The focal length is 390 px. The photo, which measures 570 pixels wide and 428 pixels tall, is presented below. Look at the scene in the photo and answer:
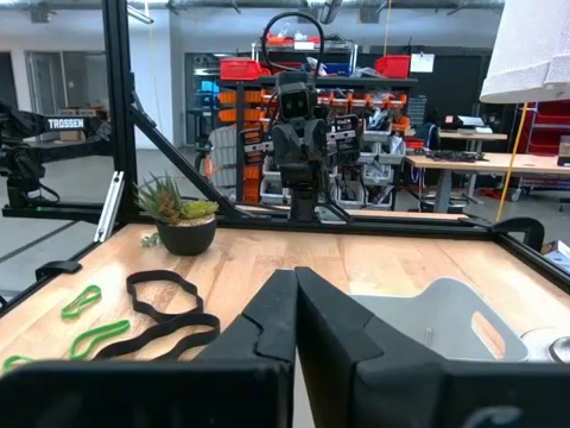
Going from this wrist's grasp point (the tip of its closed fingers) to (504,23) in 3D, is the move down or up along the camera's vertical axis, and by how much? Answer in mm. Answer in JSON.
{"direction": "up", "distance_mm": 166}

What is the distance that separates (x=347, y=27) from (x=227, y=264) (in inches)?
182.23

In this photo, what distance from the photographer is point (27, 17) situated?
4.455m

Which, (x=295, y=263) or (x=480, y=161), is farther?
(x=480, y=161)

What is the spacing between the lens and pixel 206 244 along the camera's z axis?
62.1 centimetres

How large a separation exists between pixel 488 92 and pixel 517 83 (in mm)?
41

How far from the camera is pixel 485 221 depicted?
0.804 metres

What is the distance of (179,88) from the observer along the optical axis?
4.814 m

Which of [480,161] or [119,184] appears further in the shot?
[480,161]

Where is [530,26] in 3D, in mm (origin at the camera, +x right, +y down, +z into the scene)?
(162, -124, 267)

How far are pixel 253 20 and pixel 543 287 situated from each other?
481.6cm

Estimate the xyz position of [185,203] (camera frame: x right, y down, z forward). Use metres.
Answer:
(-0.163, -0.017, 0.618)

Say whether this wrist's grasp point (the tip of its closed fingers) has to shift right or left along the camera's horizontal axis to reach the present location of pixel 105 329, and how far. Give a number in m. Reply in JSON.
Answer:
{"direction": "left", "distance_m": 0.199}

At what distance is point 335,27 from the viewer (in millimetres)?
4565

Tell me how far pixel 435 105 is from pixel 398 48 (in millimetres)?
1104

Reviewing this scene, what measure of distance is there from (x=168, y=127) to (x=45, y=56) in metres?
1.767

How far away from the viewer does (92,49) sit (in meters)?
4.641

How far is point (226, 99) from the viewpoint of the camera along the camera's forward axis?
264.5 centimetres

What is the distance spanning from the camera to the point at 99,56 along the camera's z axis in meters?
4.668

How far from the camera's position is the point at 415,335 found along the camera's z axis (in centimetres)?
37.4

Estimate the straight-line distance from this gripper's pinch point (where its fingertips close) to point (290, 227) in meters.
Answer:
0.645

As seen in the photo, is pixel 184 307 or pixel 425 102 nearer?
pixel 184 307

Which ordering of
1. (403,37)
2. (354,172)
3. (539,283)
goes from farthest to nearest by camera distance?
(403,37) → (354,172) → (539,283)

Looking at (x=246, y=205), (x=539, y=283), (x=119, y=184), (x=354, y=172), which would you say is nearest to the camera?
(x=539, y=283)

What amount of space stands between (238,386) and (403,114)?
238.6 centimetres

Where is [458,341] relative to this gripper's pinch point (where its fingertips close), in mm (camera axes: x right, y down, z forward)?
(138, 84, 210)

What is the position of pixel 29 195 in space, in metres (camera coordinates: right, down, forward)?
(-0.561, -0.040, 0.794)
